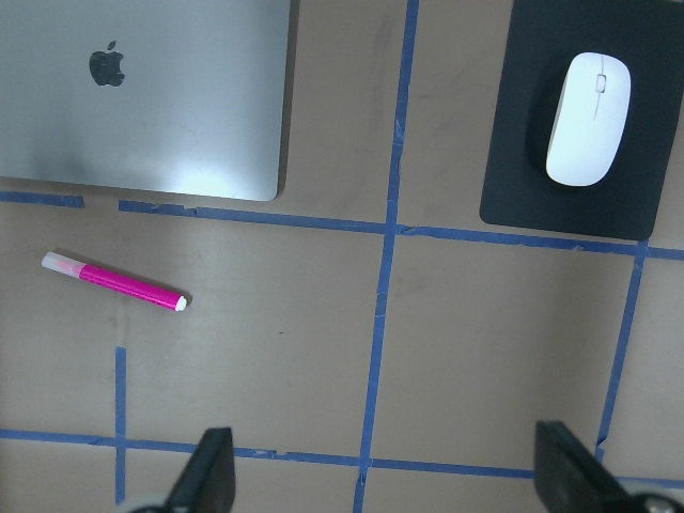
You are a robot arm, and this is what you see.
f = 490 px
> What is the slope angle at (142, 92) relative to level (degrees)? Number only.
1
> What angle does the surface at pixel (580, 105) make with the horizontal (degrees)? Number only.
4
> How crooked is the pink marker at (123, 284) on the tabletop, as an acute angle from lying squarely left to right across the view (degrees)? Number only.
19
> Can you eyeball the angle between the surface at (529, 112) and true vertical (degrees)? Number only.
90
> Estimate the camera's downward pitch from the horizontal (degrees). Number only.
79
